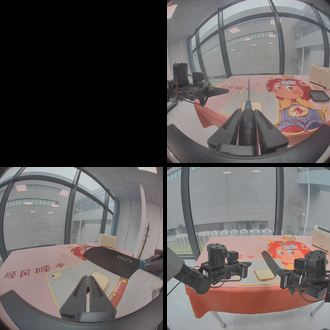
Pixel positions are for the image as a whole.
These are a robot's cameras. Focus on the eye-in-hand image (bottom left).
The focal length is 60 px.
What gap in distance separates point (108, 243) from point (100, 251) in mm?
584

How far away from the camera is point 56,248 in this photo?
17.40 inches

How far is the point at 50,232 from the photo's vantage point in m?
1.054

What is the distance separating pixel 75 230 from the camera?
1.363 m

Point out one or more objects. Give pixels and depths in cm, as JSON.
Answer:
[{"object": "bread", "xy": [100, 279], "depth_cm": 17.7}]

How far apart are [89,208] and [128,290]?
184.6 cm

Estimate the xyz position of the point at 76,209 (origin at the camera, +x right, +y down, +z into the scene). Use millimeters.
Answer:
(-134, -952, 1188)

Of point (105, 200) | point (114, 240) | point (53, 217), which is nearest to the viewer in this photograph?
point (114, 240)

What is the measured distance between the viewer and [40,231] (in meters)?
0.893

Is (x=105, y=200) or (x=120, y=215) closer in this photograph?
(x=105, y=200)

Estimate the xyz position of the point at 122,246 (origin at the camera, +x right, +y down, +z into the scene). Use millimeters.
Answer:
(2041, -93, 2342)

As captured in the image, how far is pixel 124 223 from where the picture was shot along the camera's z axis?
2.083m

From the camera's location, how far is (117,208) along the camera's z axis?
6.424 ft

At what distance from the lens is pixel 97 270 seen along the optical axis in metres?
0.243

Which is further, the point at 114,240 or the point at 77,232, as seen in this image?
the point at 77,232

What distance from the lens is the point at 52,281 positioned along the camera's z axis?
0.162 meters

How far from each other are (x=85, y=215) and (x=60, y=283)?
163.5 cm

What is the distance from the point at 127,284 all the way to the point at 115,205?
3.133 meters
